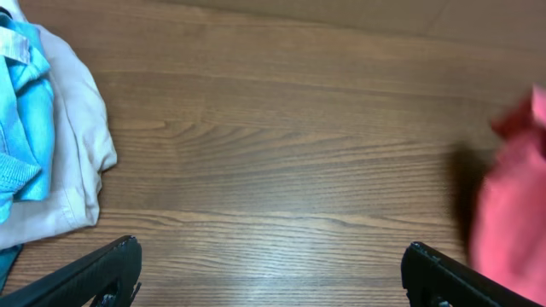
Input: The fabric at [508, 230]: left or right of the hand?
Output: Right
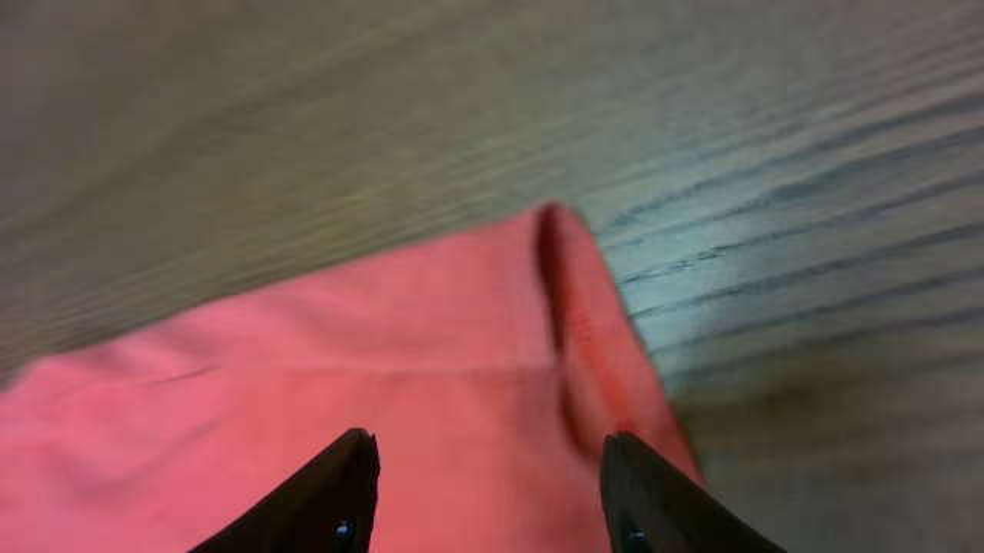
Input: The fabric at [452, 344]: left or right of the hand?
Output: Left
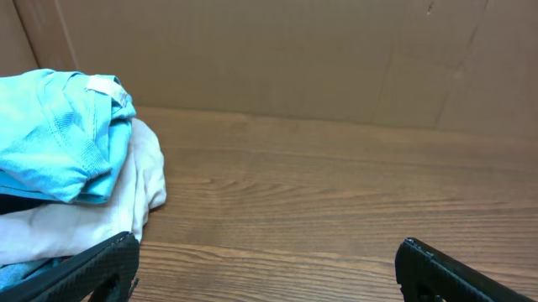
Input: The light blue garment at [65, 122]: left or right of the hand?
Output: Left
